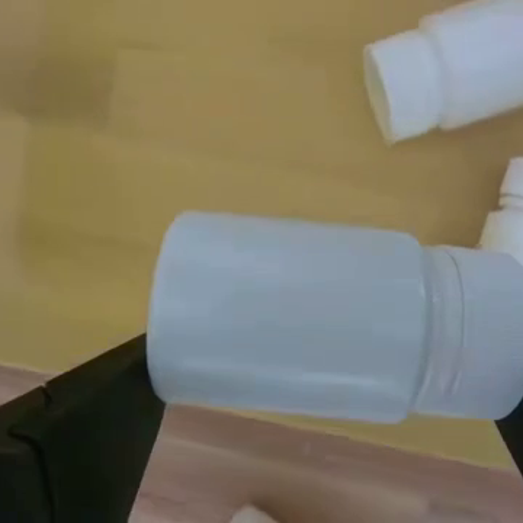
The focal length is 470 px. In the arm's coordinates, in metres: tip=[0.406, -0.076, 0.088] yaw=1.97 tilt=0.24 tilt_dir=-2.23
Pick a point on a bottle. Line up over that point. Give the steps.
Bottle: pixel (323, 320)
Where the gripper would land: (326, 344)
Gap right in the image ≈ 0.000 m
Gap up in the image ≈ 0.013 m
Image right, in the arm's axes = (cos(yaw), sin(yaw)) = (cos(1.97), sin(1.97)) = (-0.389, 0.921)
Image up, in the arm's axes = (-sin(yaw), cos(yaw)) = (-0.921, -0.389)
Move = gap right · image right + gap up · image up = 0.000 · (-0.389, 0.921) + 0.013 · (-0.921, -0.389) = (-0.012, -0.005) m
New position = tip + move = (0.406, -0.076) + (-0.012, -0.005) = (0.394, -0.081) m
Distance to move = √((-0.012)² + (-0.005)²) = 0.013 m
Lined up before moving (within 0.02 m)? 0.013 < 0.02, so yes
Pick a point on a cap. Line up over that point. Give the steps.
Cap: pixel (403, 73)
Where the gripper would land: (326, 344)
Gap right in the image ≈ 0.022 m
Gap up in the image ≈ 0.073 m
Image right, in the arm's axes = (cos(yaw), sin(yaw)) = (cos(1.97), sin(1.97)) = (-0.389, 0.921)
Image up, in the arm's axes = (-sin(yaw), cos(yaw)) = (-0.921, -0.389)
Move = gap right · image right + gap up · image up = 0.022 · (-0.389, 0.921) + 0.073 · (-0.921, -0.389) = (-0.076, -0.008) m
New position = tip + move = (0.406, -0.076) + (-0.076, -0.008) = (0.330, -0.084) m
Distance to move = √((-0.076)² + (-0.008)²) = 0.076 m
Lined up before moving (within 0.02 m)? 0.076 ≥ 0.02, so no
